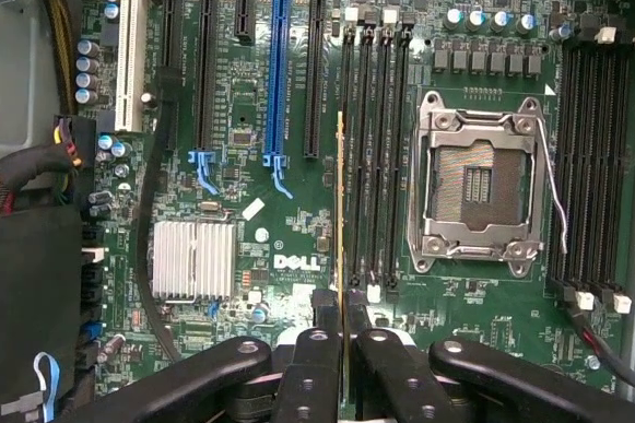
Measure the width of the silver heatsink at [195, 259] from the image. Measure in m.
Roughly 0.046 metres.
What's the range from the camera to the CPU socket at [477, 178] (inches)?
Estimated at 9.6 inches.
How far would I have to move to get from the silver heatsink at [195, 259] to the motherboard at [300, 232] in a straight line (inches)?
~2.4 inches
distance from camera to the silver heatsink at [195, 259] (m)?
Close to 0.242 metres.
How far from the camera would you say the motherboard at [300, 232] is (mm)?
Close to 248 millimetres.
